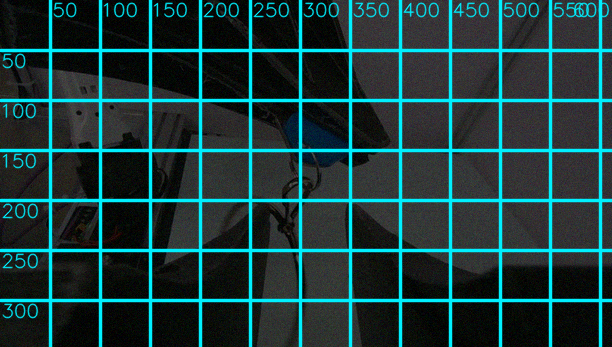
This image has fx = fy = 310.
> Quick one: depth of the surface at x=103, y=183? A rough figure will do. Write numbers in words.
Thirty-eight centimetres.
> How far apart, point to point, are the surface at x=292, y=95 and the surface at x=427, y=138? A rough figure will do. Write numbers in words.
Eighty-four centimetres.
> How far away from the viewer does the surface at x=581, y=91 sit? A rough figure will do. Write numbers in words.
Fifty-seven centimetres.
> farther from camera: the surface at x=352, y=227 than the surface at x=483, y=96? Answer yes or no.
No.
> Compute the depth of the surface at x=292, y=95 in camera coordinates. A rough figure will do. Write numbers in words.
Eleven centimetres.
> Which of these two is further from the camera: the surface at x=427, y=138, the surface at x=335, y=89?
The surface at x=427, y=138.
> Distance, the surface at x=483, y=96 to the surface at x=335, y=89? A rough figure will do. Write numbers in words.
Eighty centimetres.
